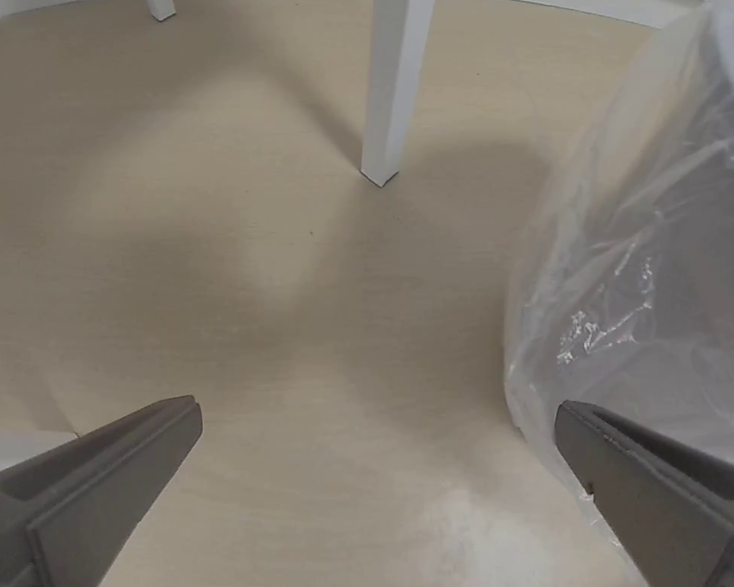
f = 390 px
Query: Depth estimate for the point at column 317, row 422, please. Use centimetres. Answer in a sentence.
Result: Relative to the camera, the point at column 317, row 422 sits at a depth of 27.0 centimetres.
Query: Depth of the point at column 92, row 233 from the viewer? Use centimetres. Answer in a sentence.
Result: The point at column 92, row 233 appears at a camera distance of 29.8 centimetres.
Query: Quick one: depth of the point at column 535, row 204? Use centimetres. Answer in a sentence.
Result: Along the camera's viewing axis, the point at column 535, row 204 is 33.4 centimetres out.
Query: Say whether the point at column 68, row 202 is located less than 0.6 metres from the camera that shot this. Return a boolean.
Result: true
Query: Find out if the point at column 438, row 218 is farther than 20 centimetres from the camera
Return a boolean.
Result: true
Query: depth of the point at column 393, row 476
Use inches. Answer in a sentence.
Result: Along the camera's viewing axis, the point at column 393, row 476 is 10.3 inches out.
